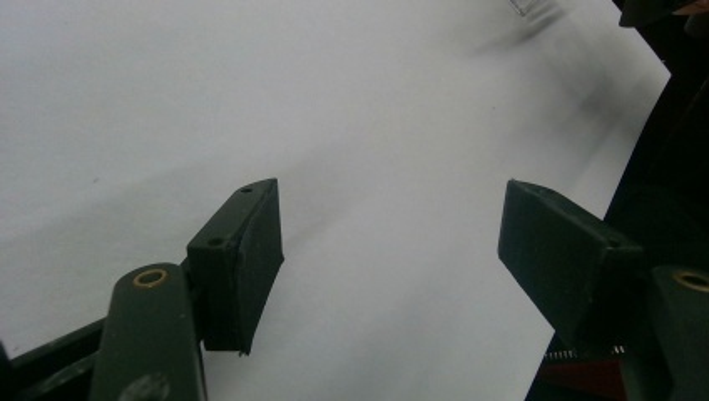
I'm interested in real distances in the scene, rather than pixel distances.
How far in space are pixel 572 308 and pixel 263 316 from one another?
10.0 centimetres

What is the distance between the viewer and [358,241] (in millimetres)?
164

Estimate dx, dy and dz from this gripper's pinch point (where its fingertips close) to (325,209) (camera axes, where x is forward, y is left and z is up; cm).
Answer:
(5.0, 2.3, -0.2)

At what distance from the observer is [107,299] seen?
114mm

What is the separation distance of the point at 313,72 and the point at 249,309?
0.141m

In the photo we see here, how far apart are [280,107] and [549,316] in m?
0.137

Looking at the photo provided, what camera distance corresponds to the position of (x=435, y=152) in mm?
207

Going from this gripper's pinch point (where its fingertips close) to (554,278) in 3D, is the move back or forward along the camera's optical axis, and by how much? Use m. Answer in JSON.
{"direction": "back", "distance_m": 0.028}

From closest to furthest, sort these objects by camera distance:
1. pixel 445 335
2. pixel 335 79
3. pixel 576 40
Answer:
pixel 445 335
pixel 335 79
pixel 576 40

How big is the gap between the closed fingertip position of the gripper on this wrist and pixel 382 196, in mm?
67

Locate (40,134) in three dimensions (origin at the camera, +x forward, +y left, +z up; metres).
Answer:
(0.122, 0.106, 0.022)

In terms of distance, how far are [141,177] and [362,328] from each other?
0.337 feet

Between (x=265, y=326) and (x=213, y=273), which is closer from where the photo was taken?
(x=213, y=273)

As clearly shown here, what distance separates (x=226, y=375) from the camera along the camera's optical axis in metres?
0.122

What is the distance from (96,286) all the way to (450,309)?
0.143m

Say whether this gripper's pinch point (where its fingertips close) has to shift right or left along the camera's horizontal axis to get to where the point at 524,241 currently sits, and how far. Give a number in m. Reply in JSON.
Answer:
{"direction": "right", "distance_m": 0.035}

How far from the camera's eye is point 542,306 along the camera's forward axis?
87mm

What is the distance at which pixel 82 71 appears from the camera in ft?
0.443

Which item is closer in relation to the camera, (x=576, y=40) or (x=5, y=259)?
(x=5, y=259)

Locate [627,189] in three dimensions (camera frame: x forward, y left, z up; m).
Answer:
(0.304, -0.231, 0.009)

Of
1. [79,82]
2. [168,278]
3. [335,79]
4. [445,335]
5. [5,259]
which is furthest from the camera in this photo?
[335,79]

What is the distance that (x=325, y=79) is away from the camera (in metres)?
0.189

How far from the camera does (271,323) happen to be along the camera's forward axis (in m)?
0.134

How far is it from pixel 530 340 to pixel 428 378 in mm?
70

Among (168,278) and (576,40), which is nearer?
(168,278)

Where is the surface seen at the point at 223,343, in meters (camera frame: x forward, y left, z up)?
(0.074, 0.027, -0.029)

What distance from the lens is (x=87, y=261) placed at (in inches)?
4.53
